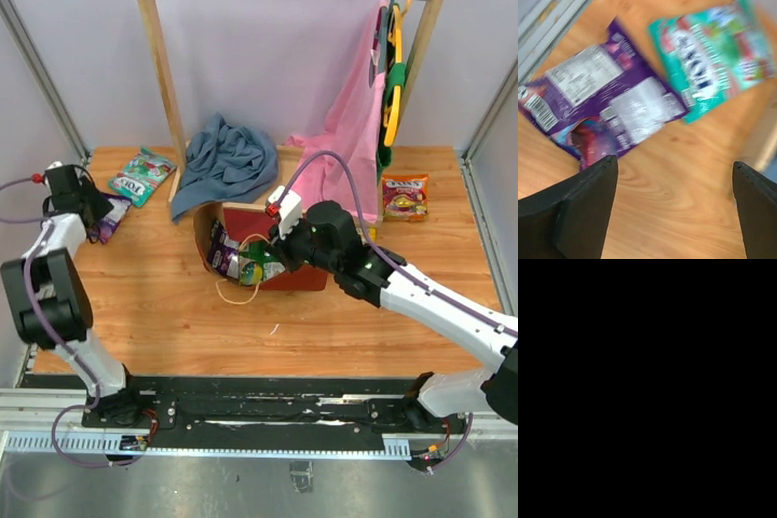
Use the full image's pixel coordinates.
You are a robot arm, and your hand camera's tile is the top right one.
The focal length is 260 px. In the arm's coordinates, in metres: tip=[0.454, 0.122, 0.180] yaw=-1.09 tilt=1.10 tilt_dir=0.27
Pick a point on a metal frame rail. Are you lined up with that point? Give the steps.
Metal frame rail: pixel (522, 45)
Where the gripper would land if it went straight down: (621, 169)
Offset right in the picture ≈ -0.127 m
Offset up in the picture ≈ 0.151 m
Picture right, in the arm's axes = (cos(yaw), sin(yaw)) = (cos(-1.09), sin(-1.09)) = (0.462, -0.887)
Picture up, in the arm's axes = (-sin(yaw), cos(yaw)) = (0.887, 0.462)
Move = offset right × picture right + offset up × picture up = -0.127 × (0.462, -0.887) + 0.151 × (0.887, 0.462) = (0.075, 0.182) m
New position = tip + move = (0.454, 0.122) + (0.075, 0.182) = (0.529, 0.304) m
Distance to move = √(0.075² + 0.182²) = 0.197 m
Lined up (within 0.02 m)? 0.197 ≥ 0.02, so no
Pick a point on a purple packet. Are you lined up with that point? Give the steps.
Purple packet: pixel (596, 103)
Where the gripper would land if it went straight down: (621, 169)
Offset right in the picture ≈ -0.037 m
Offset up in the picture ≈ 0.063 m
Picture right, in the arm's axes = (cos(yaw), sin(yaw)) = (cos(-1.09), sin(-1.09)) = (0.462, -0.887)
Picture up, in the arm's axes = (-sin(yaw), cos(yaw)) = (0.887, 0.462)
Move = offset right × picture right + offset up × picture up = -0.037 × (0.462, -0.887) + 0.063 × (0.887, 0.462) = (0.039, 0.062) m
New position = tip + move = (0.454, 0.122) + (0.039, 0.062) = (0.493, 0.184) m
Distance to move = √(0.039² + 0.062²) = 0.073 m
Lined up (within 0.02 m)? 0.073 ≥ 0.02, so no
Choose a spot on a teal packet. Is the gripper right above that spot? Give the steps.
Teal packet: pixel (714, 51)
Where the gripper would land if it went straight down: (621, 169)
Offset right in the picture ≈ 0.107 m
Offset up in the picture ≈ 0.158 m
Picture right, in the arm's axes = (cos(yaw), sin(yaw)) = (cos(-1.09), sin(-1.09)) = (0.462, -0.887)
Picture up, in the arm's axes = (-sin(yaw), cos(yaw)) = (0.887, 0.462)
Move = offset right × picture right + offset up × picture up = 0.107 × (0.462, -0.887) + 0.158 × (0.887, 0.462) = (0.190, -0.022) m
New position = tip + move = (0.454, 0.122) + (0.190, -0.022) = (0.644, 0.100) m
Distance to move = √(0.190² + (-0.022)²) = 0.191 m
Lined up (within 0.02 m)? 0.191 ≥ 0.02, so no
